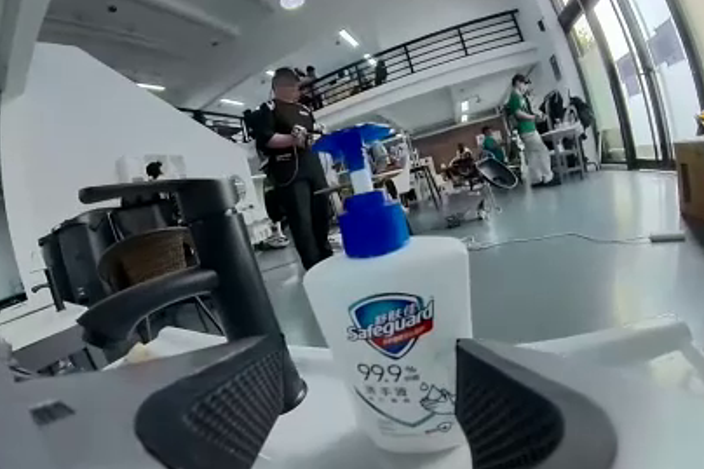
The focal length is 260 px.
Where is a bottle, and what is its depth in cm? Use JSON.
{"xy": [392, 305], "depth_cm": 10.0}
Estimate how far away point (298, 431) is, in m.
0.141
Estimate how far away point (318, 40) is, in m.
5.999
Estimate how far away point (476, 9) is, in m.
4.615
